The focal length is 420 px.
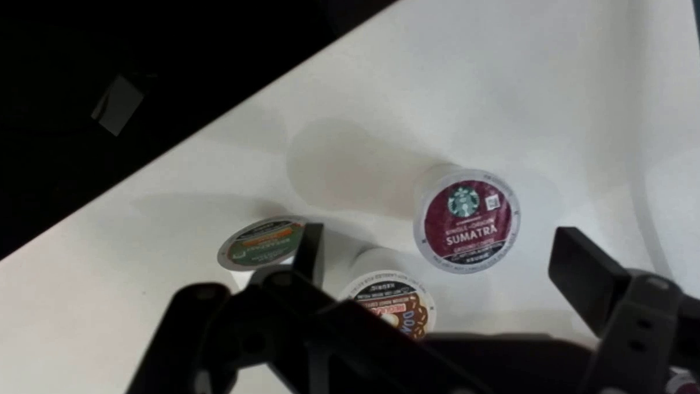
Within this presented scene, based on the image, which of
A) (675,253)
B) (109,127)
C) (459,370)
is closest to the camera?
(459,370)

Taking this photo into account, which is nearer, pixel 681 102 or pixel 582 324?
pixel 681 102

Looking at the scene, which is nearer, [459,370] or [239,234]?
[459,370]

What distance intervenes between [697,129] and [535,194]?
9.6cm

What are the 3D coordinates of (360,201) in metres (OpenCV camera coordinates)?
(0.006, 0.003, 0.246)

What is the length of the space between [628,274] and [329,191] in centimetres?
15.4

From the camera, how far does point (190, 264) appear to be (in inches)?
10.05

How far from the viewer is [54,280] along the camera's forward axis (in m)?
0.257

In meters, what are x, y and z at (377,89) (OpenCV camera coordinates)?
(0.015, -0.058, 0.227)

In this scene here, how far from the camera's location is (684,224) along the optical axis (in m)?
0.254

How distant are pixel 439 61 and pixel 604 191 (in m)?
0.126

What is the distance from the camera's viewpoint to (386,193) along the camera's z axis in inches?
9.63

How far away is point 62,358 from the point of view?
0.273 meters

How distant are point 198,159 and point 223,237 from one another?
4.7 cm

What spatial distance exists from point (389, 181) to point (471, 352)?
0.158 m

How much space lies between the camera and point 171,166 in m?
0.237

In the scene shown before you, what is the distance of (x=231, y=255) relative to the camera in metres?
0.214

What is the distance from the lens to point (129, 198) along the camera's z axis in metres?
0.242

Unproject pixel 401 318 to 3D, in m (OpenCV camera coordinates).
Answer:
(0.026, 0.061, 0.214)

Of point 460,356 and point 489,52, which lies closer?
point 460,356

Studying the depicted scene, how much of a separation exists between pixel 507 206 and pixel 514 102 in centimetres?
6.5

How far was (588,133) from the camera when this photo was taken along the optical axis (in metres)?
0.237

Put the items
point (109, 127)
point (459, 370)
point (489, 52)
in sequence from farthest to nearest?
point (109, 127) → point (489, 52) → point (459, 370)
